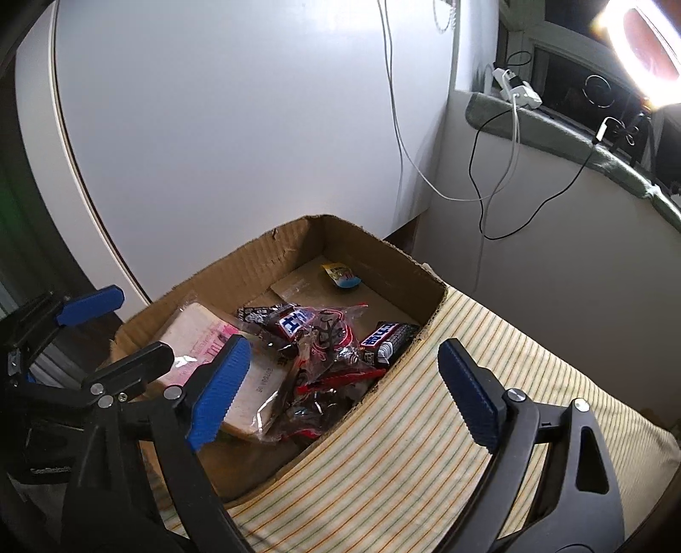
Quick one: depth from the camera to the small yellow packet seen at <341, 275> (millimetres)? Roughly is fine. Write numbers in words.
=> Two hundred sixty-three millimetres
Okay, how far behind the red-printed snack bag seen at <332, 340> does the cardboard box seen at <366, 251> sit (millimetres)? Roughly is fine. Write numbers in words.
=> One hundred nine millimetres
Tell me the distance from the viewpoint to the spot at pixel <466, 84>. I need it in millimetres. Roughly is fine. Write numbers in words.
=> Four hundred thirty-eight millimetres
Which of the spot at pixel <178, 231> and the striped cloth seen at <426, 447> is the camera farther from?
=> The spot at pixel <178, 231>
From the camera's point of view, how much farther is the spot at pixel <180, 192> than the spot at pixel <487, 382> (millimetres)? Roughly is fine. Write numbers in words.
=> One hundred thirty-six millimetres
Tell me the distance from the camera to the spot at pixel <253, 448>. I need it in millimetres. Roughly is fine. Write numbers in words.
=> One hundred fifty-seven millimetres
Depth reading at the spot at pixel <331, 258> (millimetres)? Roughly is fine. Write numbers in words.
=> Three hundred five millimetres
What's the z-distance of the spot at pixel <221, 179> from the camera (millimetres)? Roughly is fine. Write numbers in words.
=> Two hundred thirty-five millimetres
